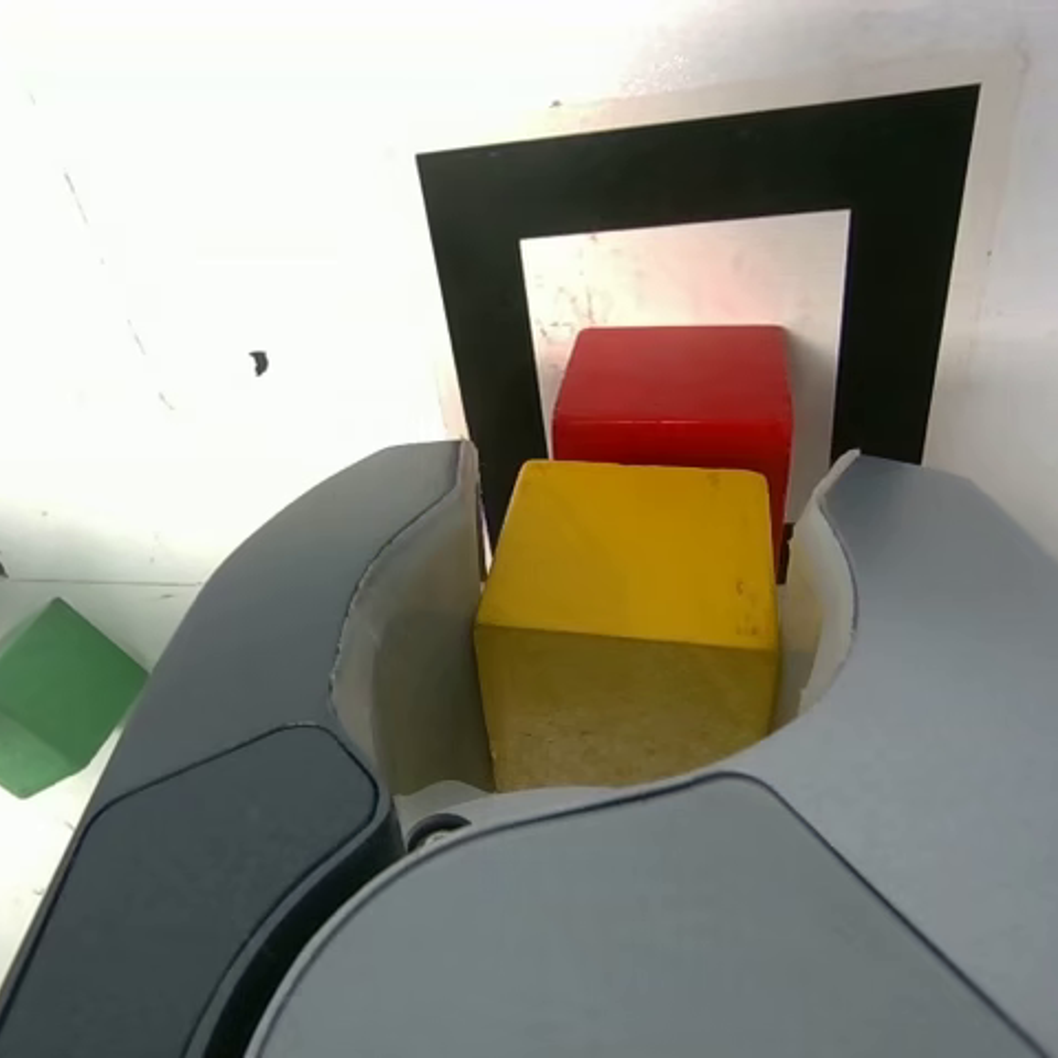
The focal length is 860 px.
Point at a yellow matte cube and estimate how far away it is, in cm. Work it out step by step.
Pixel: (627, 611)
Endpoints: (474, 628), (773, 612)
Size in the image = sqrt((773 - 474)^2 + (628 - 612)^2) = 299 px
True size: about 3.8 cm
Depth = focal length * true size / size in the image = 860 * 3.8 / 299 = 10.9 cm
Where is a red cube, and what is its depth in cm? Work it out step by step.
Pixel: (651, 395)
Endpoints: (554, 447), (790, 447)
Size in the image = 790 - 554 = 236 px
True size: about 3.9 cm
Depth = focal length * true size / size in the image = 860 * 3.9 / 236 = 14.2 cm
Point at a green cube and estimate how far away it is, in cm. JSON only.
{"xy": [34, 710], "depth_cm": 25.2}
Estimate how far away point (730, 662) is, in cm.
10.5
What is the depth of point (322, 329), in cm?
19.3
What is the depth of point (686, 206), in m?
0.161
